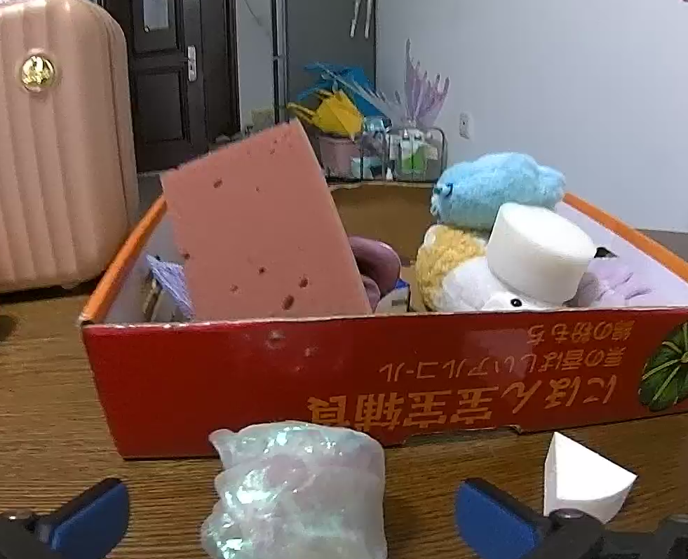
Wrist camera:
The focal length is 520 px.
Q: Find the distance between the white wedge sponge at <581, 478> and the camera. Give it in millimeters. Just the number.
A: 185
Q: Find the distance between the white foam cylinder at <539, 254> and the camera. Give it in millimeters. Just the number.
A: 266
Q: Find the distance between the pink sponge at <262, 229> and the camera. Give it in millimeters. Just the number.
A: 216
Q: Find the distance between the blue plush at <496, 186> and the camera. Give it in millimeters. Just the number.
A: 301
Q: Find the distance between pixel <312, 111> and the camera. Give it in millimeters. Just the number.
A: 2650
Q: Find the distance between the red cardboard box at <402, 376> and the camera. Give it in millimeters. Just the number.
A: 210
